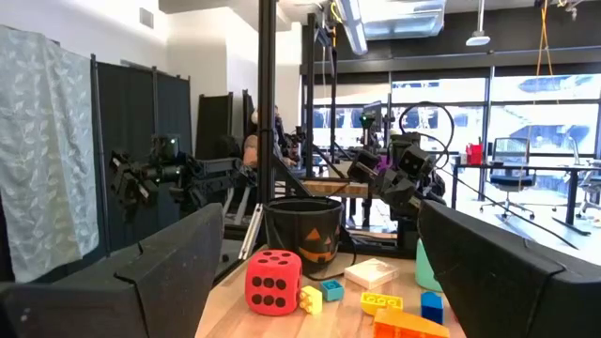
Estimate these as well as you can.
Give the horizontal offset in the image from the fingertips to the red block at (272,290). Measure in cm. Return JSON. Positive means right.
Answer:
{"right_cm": -5.2}
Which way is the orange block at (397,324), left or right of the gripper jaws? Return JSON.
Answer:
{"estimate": "right"}
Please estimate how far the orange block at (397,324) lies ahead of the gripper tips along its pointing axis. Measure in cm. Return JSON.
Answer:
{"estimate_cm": 21.3}
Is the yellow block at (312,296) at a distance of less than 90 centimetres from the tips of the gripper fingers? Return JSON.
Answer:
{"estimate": true}
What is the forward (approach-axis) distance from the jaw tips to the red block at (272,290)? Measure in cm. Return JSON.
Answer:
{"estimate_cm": 27.9}
